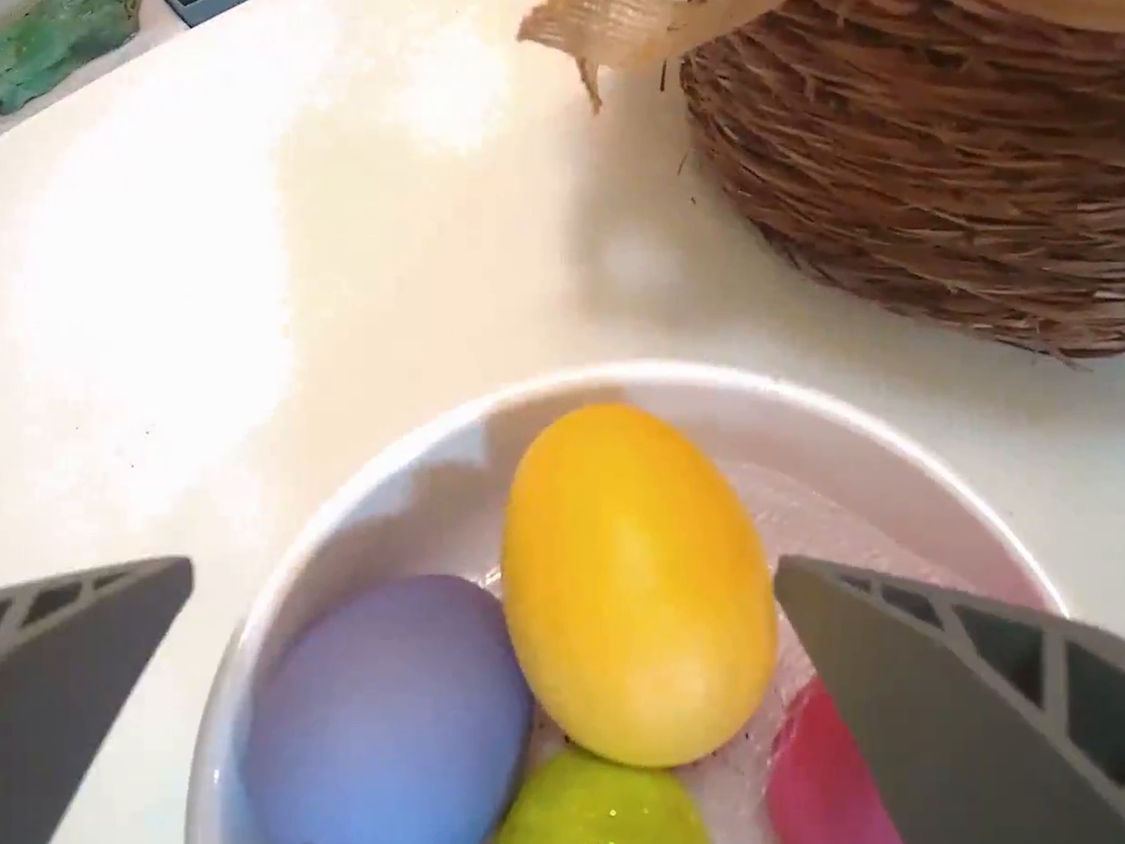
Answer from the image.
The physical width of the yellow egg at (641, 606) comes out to 0.039 m.
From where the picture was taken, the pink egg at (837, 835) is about 0.119 m away.
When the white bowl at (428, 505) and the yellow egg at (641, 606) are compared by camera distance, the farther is the white bowl.
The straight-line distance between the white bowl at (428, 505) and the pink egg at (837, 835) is 0.083 m.
